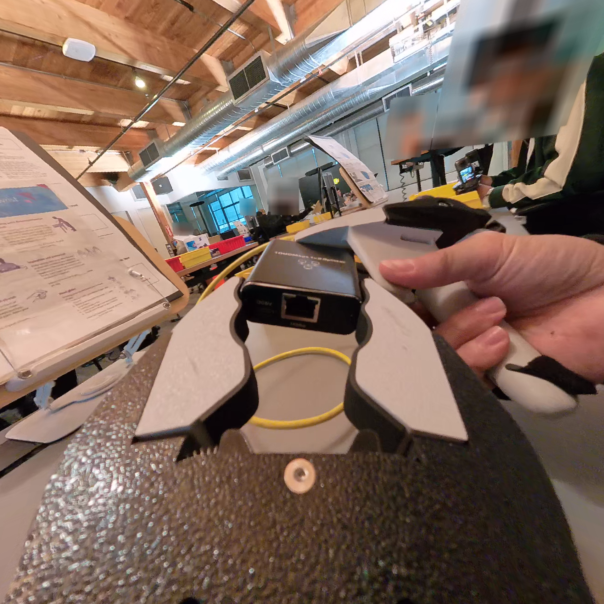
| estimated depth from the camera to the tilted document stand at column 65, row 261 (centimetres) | 39 |
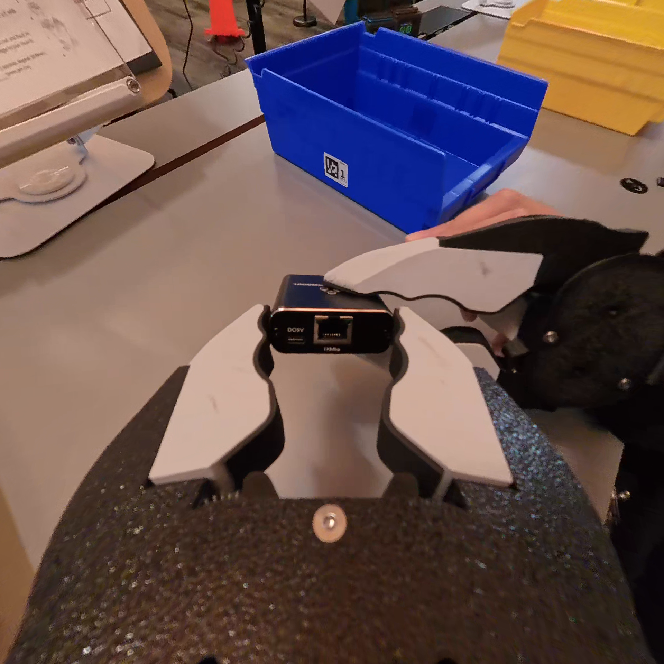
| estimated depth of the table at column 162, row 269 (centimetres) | 30 |
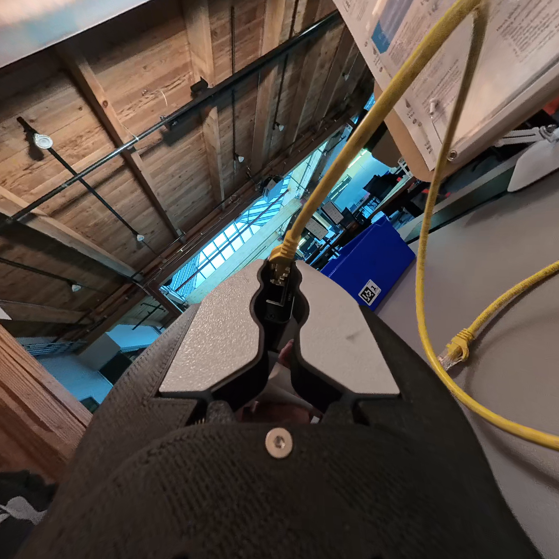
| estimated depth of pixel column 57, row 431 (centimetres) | 61 |
